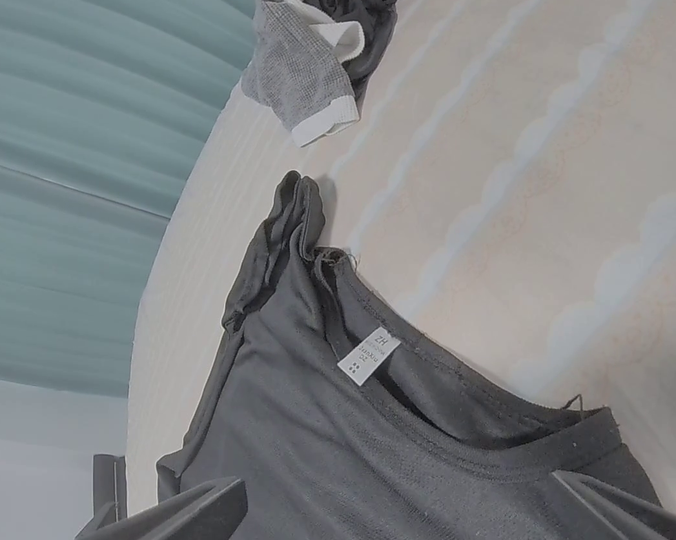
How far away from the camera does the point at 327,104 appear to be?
11.93 inches

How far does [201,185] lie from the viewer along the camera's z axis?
2.910 ft

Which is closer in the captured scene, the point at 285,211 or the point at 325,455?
the point at 325,455

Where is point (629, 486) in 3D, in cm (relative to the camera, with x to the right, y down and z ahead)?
(9.0, 6.6, 6.7)

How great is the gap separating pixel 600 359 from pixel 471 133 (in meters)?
0.141

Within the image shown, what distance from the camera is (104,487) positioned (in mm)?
1782

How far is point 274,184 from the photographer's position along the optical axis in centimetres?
39.8

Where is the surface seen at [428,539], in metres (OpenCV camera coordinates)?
(0.037, 0.119, 0.115)

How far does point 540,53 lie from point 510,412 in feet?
0.636

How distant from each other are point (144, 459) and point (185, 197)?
816 millimetres

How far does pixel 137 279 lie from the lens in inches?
71.27

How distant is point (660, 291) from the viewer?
0.275 ft

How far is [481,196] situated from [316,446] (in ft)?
0.579

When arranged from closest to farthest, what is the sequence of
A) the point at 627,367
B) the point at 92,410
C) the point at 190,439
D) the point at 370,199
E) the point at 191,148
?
the point at 627,367 < the point at 370,199 < the point at 190,439 < the point at 191,148 < the point at 92,410

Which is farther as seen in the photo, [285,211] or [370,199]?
[285,211]

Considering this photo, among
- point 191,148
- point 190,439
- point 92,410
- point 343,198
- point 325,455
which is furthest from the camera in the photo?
point 92,410

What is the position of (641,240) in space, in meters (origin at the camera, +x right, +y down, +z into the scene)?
(0.110, -0.015, 0.094)

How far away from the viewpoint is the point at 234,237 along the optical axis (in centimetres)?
47.1

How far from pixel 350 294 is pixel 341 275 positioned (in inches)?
0.73

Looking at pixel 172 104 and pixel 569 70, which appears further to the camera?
pixel 172 104

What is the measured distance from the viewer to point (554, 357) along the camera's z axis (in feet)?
0.357

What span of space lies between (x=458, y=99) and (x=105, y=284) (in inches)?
82.75

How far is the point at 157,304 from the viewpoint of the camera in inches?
37.51
